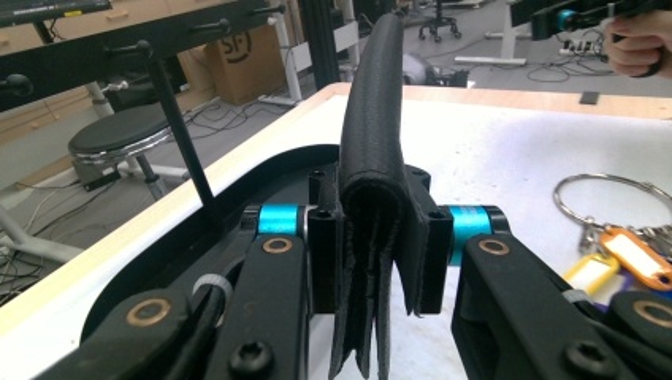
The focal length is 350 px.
Has the black wallet seen at (373,119) got more than 18 cm of space between it and the camera? Answer in JSON.
Answer:
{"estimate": false}
Tell me the distance between the black wallet seen at (373,119) and pixel (452,26). (in cm) Answer in JSON.
Answer:
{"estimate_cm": 366.3}
distance pixel (427,303) and pixel (438,182)
(in cm) Answer in JSON.
Answer:
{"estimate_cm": 28.7}
Pixel (271,76) — depth in cm? Answer in JSON.
Answer:
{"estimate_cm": 266.3}
What's the distance from my viewpoint to pixel (427,303) in cm? Answer in JSON.
Answer:
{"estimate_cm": 8.7}
how far apart pixel (411,76) and pixel (119,282)
(in cm) Answer in JSON.
Answer:
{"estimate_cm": 181.2}
I need the actual distance from pixel (271,76) to pixel (492,300), not the on-screen one. (in cm) Answer in JSON.
Answer:
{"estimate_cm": 280.4}
